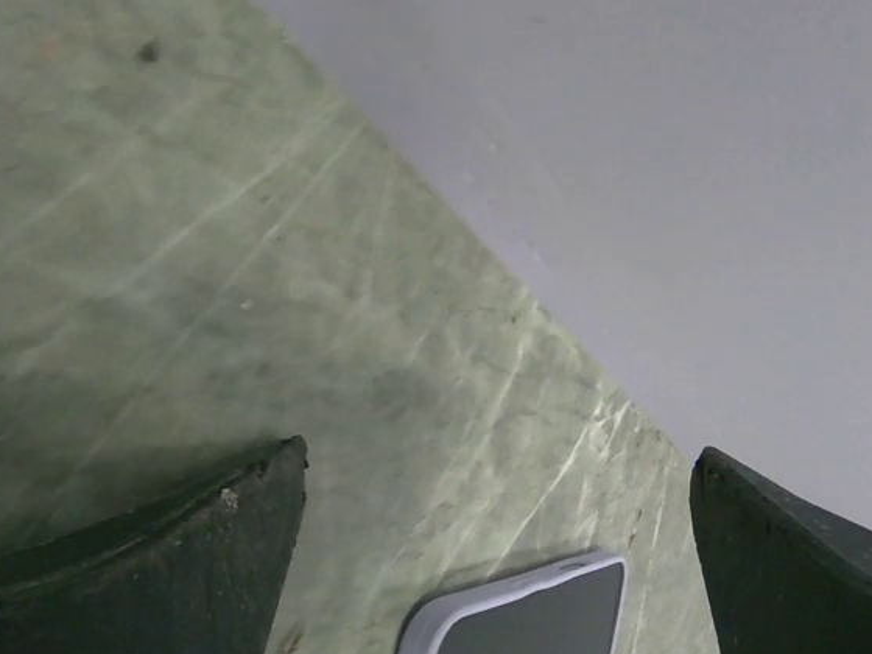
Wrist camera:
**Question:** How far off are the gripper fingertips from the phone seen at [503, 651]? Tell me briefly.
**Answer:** Distance from the claw tips to the phone seen at [503, 651] is estimated at 10.6cm.

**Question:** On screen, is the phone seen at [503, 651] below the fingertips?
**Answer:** Yes.

